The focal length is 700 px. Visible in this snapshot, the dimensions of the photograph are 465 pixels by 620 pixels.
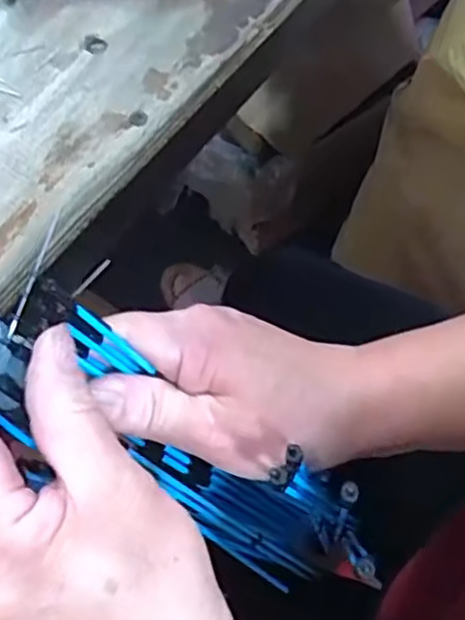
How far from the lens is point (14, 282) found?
0.299 m

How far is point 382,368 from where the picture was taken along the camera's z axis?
26.2 centimetres

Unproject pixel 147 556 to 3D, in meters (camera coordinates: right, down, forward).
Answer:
(-0.023, 0.067, 0.191)

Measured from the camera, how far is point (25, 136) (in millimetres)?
327

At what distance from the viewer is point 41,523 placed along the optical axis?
184 millimetres

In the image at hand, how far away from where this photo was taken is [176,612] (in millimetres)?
191

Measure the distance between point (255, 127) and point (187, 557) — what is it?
0.767m

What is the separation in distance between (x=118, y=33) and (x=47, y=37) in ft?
0.118

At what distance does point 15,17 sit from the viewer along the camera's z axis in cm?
35.4

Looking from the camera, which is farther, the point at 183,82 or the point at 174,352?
the point at 183,82

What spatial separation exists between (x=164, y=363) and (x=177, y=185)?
0.776 meters

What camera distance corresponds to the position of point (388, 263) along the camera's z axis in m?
0.690

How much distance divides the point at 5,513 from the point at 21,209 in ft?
0.543

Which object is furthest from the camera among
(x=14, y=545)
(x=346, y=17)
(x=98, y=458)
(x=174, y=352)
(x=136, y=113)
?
(x=346, y=17)

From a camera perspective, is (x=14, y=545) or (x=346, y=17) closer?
(x=14, y=545)

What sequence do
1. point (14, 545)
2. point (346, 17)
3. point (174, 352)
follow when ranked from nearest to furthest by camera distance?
point (14, 545) < point (174, 352) < point (346, 17)

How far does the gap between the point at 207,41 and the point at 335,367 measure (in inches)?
7.16

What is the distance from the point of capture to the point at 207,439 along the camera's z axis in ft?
0.795

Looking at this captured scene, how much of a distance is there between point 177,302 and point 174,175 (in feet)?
0.665

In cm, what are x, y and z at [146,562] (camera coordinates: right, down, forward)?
(-2.3, 6.8, 18.9)

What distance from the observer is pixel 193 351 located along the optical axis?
0.244 metres

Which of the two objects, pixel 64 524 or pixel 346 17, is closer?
pixel 64 524

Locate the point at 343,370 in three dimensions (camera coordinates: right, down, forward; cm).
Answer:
(4.1, 2.2, 25.9)
